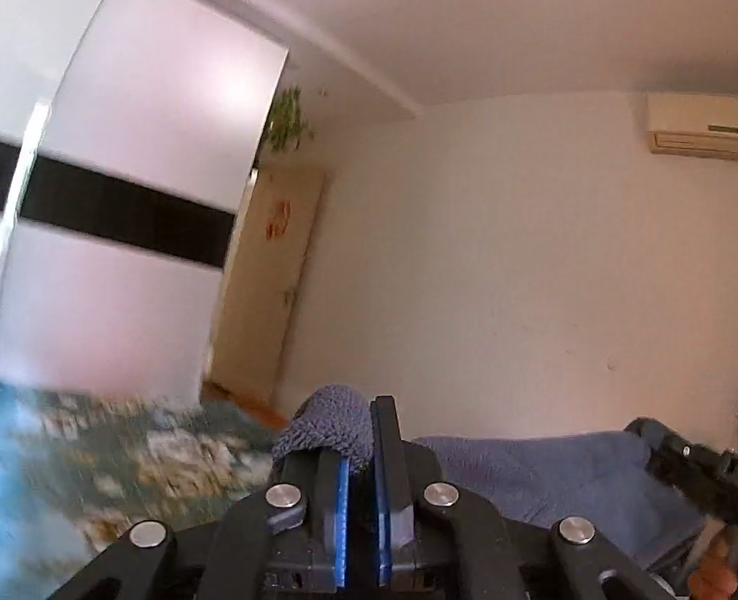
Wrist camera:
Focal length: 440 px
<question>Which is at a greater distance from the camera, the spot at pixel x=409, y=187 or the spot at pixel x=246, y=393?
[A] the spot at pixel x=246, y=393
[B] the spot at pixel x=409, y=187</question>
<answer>[A] the spot at pixel x=246, y=393</answer>
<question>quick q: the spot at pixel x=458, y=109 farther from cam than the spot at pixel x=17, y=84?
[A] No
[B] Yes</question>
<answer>[B] Yes</answer>
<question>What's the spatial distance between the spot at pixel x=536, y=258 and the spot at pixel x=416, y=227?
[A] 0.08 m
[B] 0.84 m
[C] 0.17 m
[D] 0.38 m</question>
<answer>[B] 0.84 m</answer>
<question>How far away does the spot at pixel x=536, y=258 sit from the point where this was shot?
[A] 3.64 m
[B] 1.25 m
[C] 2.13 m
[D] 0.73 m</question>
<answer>[C] 2.13 m</answer>
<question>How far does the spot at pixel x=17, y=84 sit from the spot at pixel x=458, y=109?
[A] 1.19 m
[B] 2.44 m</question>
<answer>[B] 2.44 m</answer>
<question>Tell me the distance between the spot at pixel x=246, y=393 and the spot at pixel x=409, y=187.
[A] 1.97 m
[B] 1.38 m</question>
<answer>[A] 1.97 m</answer>
